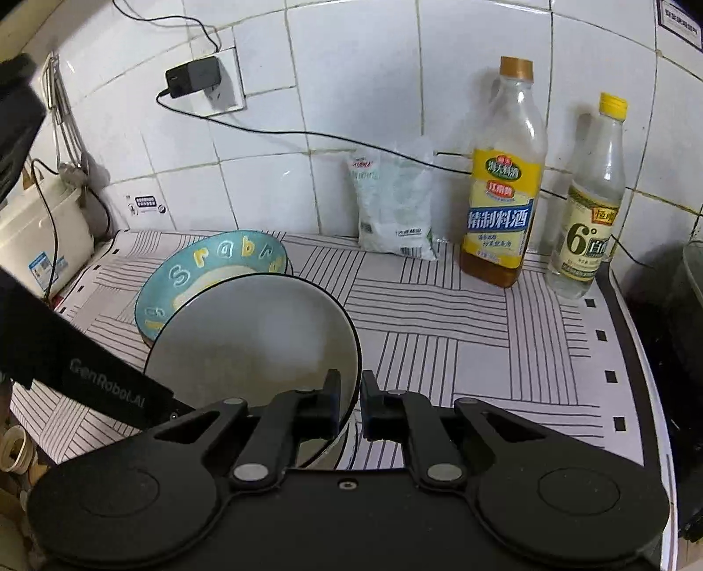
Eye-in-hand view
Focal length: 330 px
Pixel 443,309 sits 345 mm from the camera.
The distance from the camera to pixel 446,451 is 64 mm.
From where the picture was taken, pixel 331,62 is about 300 mm away.
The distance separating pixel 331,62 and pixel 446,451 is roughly 394 mm.
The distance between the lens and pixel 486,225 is 327 mm.
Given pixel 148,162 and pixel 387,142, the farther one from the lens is pixel 148,162.
